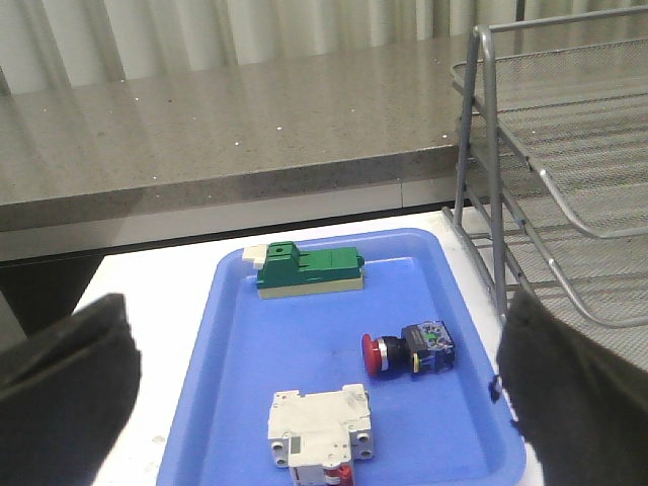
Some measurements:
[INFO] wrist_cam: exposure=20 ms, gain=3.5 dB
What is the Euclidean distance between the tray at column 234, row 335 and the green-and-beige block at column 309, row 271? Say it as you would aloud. Four inches
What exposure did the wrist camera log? The wrist camera logged an exposure of 20 ms.
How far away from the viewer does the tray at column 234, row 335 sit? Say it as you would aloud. Twenty inches
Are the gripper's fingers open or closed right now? Open, set wide apart.
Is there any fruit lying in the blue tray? No, there isn't.
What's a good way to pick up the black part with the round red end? Grip it by the sides of its black body so the red end doesn't get pressed.
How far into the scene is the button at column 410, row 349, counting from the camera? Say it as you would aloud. Seventeen inches
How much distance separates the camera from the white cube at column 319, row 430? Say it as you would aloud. Fourteen inches
